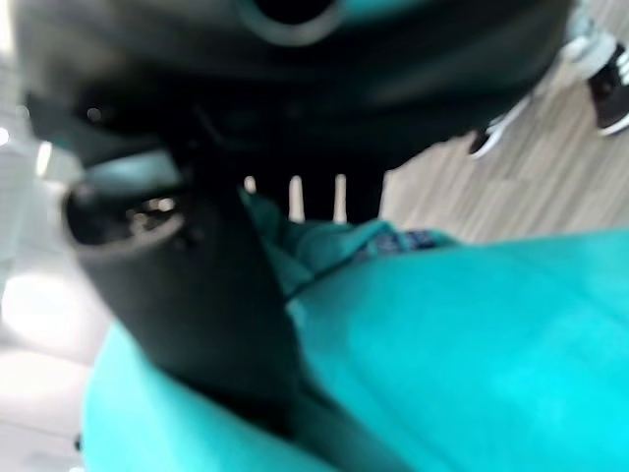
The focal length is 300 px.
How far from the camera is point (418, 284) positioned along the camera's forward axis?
0.247 feet

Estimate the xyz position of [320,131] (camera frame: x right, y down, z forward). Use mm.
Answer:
(2, -24, 63)

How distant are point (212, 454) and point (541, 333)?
2.93 inches

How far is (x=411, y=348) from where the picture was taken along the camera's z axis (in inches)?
2.75

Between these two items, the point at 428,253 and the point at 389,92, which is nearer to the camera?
the point at 389,92

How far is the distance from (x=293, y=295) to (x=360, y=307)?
1.8 cm

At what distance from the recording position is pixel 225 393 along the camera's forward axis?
2.83 inches

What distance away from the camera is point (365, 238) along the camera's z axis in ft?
0.298

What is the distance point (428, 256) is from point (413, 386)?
1.29 inches

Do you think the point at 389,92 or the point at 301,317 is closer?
the point at 389,92

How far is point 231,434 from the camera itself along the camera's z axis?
64mm

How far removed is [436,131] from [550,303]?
0.048m

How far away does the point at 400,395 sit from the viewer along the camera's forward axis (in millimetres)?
67

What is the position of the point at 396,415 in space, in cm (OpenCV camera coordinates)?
(1.9, 3.8, 6.7)

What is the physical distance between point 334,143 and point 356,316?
4.2cm

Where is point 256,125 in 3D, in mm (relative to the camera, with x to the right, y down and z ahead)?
(-11, -24, 60)

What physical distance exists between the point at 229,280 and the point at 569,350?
72 millimetres

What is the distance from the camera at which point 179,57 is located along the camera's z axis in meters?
0.047

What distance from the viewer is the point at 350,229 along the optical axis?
0.094 metres

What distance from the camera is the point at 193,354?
0.066 metres
